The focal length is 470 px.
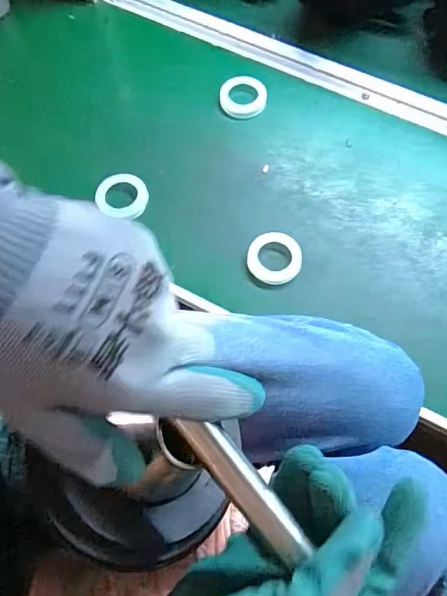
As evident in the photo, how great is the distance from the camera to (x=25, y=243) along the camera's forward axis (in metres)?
0.169

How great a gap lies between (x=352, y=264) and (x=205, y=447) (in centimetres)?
34.6

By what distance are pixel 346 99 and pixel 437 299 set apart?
0.931ft

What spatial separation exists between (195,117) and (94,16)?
0.217 m

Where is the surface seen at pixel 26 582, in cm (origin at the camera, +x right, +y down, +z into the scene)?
(-13.5, 19.8, 34.1)

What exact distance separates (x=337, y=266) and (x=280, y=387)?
0.684 ft

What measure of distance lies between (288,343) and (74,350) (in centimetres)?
21.9

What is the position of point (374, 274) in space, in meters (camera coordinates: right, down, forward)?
(0.167, -0.025, 0.504)

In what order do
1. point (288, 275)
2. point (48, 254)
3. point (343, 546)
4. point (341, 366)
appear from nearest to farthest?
1. point (48, 254)
2. point (343, 546)
3. point (341, 366)
4. point (288, 275)

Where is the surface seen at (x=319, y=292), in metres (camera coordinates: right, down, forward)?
(0.105, -0.006, 0.502)

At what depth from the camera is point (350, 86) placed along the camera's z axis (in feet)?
1.941

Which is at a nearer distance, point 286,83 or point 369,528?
point 369,528

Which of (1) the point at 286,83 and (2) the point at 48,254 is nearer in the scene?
(2) the point at 48,254

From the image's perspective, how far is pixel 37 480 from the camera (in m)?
0.339

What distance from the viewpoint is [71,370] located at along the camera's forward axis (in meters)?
0.173

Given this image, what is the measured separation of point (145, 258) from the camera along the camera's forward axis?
0.186 metres

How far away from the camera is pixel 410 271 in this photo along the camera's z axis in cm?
50.3

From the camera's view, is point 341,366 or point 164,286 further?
point 341,366

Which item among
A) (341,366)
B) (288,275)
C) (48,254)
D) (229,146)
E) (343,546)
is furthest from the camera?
(229,146)

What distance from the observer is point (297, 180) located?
545mm

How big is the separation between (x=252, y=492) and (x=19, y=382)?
11.4cm

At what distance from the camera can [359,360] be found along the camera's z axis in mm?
345

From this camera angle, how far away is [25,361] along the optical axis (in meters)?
0.174
